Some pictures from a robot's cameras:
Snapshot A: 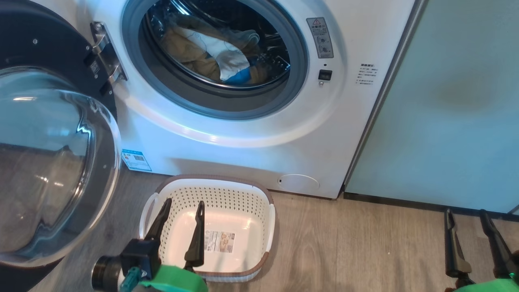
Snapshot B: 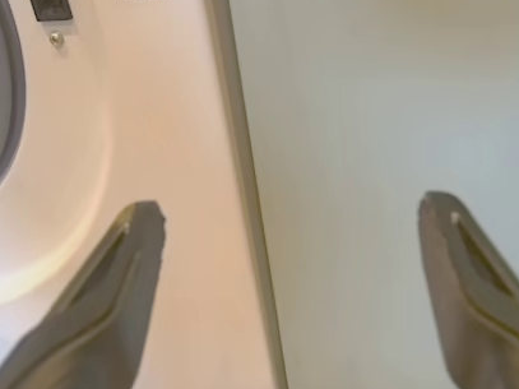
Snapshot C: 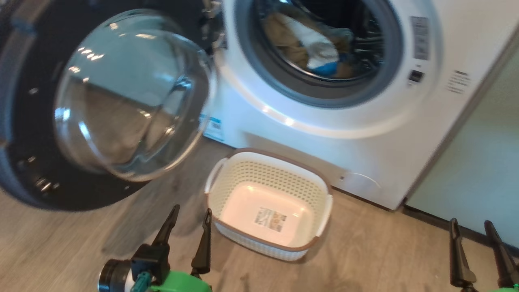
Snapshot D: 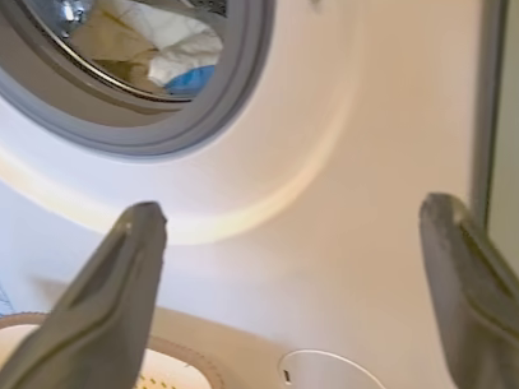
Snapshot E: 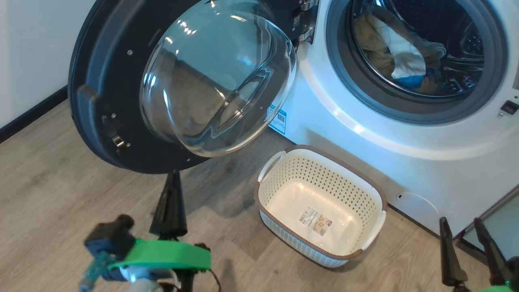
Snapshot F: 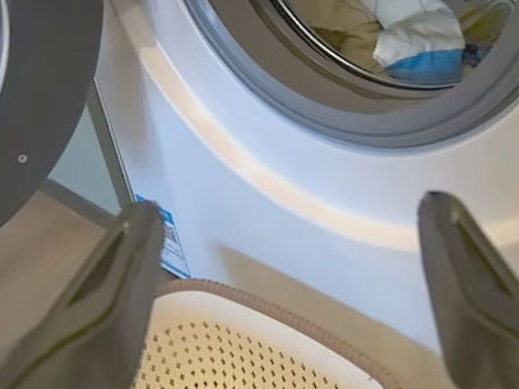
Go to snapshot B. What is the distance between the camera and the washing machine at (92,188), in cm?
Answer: The washing machine at (92,188) sits about 42.8 centimetres away.
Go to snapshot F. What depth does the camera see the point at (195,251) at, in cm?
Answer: Somewhere near 72.5 centimetres.
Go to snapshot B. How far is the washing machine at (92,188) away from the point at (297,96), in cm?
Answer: They're about 16.8 centimetres apart.
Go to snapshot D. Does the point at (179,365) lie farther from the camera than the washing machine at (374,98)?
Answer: Yes.
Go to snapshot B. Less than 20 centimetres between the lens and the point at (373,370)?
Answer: No.
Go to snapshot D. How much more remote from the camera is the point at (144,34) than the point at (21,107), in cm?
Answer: Just about 14.2 centimetres.
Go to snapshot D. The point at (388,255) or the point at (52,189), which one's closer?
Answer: The point at (388,255) is in front.
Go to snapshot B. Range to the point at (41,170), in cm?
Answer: Its depth is about 43.4 centimetres.
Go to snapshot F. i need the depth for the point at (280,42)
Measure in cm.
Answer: Estimated at 51.5 centimetres.
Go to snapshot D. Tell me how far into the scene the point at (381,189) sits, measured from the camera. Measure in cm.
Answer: It's roughly 40.9 centimetres from the lens.
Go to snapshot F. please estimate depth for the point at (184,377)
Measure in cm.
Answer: About 66.6 centimetres from the camera.
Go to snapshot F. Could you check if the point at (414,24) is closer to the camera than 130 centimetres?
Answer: Yes.
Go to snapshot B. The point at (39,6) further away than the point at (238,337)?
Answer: No.
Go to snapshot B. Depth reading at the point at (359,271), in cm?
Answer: Approximately 41.3 centimetres.
